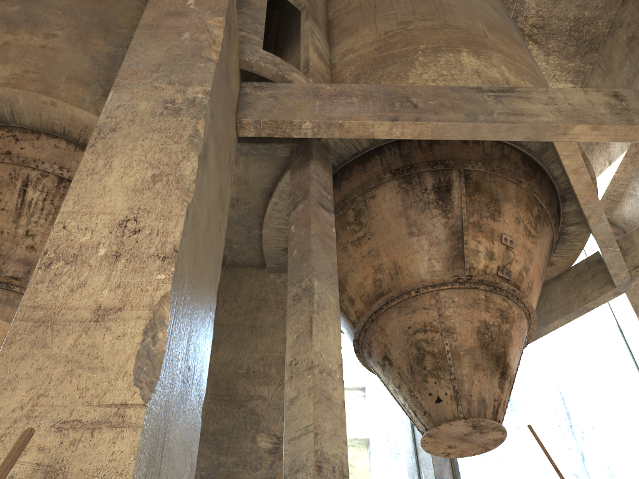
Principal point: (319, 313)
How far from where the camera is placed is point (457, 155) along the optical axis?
223 inches

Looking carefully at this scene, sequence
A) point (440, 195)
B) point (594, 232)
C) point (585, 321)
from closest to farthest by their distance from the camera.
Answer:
point (440, 195)
point (594, 232)
point (585, 321)

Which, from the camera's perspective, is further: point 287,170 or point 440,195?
point 287,170

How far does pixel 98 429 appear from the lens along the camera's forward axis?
1.99m

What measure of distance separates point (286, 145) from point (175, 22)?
188cm

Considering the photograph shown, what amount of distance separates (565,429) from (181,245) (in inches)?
2004

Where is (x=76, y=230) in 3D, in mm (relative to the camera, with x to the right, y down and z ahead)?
(-1169, -400, 2637)

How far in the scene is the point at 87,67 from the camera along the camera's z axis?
587 centimetres

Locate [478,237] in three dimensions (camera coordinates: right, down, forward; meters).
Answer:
(1.60, -0.76, 5.50)

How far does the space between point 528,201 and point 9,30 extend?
19.3ft

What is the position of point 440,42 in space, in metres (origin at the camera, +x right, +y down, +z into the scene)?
(1.35, -3.01, 6.09)

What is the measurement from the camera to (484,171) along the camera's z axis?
5.67 meters

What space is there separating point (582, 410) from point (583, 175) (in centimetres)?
4854

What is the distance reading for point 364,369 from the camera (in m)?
23.4

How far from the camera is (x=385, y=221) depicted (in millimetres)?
5685

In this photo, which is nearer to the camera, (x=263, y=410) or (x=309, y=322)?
(x=309, y=322)

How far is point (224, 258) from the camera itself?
23.8 feet

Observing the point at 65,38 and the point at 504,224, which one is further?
the point at 65,38

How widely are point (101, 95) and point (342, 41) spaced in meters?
2.93

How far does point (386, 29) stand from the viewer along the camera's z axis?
21.2 feet

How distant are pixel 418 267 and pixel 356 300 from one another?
2.67ft

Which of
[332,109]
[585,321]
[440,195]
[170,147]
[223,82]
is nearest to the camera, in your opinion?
[170,147]

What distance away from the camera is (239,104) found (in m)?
5.01
